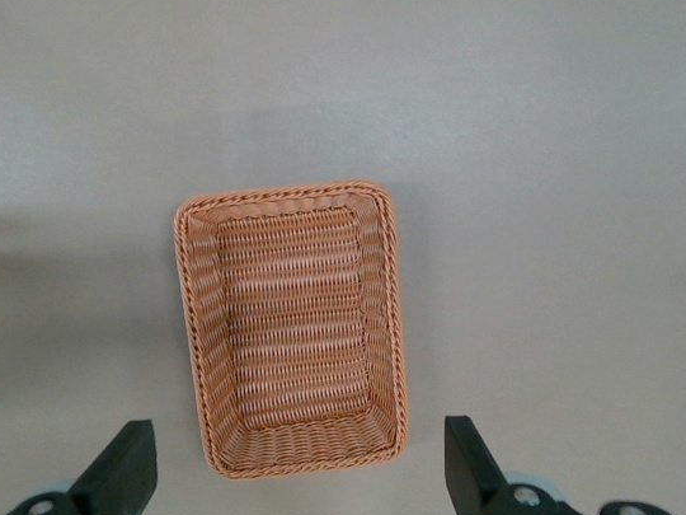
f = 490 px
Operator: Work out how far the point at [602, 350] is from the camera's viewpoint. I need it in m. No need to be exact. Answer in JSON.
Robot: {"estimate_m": 0.65}
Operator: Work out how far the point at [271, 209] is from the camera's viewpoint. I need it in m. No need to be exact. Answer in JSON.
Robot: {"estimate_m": 0.57}
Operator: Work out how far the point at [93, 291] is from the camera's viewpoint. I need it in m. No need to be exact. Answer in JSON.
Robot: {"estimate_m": 0.59}
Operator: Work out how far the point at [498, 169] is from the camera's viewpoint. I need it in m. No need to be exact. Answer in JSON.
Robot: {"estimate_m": 0.60}
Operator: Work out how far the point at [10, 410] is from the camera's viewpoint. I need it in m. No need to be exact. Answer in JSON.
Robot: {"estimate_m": 0.61}
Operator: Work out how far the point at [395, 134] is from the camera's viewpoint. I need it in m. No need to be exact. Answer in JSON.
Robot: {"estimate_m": 0.58}
